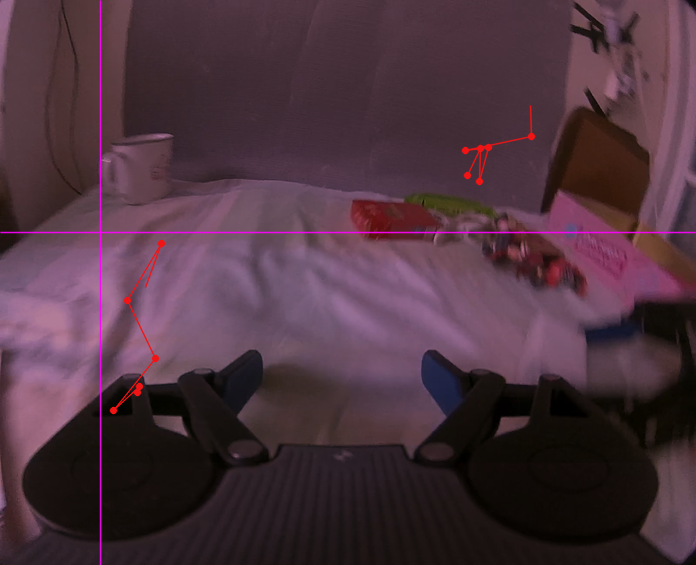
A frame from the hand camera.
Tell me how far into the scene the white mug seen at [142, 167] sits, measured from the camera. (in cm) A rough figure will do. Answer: 33 cm
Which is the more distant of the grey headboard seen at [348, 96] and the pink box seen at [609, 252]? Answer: the grey headboard
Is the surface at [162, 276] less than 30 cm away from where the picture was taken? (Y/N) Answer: Y
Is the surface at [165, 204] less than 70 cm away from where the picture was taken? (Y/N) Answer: Y
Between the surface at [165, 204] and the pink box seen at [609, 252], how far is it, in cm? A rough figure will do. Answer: 58 cm
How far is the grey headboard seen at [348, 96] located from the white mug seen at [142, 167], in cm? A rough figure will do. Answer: 31 cm
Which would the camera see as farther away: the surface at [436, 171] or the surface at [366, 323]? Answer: the surface at [436, 171]
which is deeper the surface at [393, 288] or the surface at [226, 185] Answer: the surface at [226, 185]
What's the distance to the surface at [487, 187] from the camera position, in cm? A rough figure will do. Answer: 51 cm
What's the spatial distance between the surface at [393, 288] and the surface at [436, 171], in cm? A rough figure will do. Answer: 32 cm
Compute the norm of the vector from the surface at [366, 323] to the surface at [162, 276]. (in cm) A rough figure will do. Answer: 16 cm
